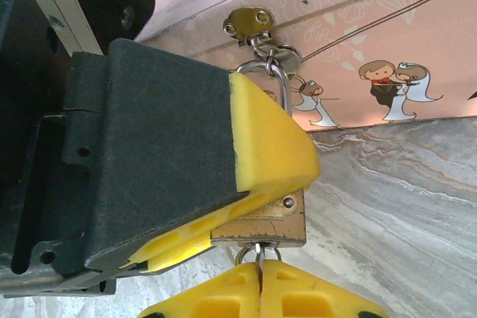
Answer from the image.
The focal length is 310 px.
Swinging the camera right or left would put the pink tin at (386, 22) closer to the centre of view. Which is it?

right

For someone looking through this camera's viewfinder, is the pink tin at (386, 22) on their left or right?

right

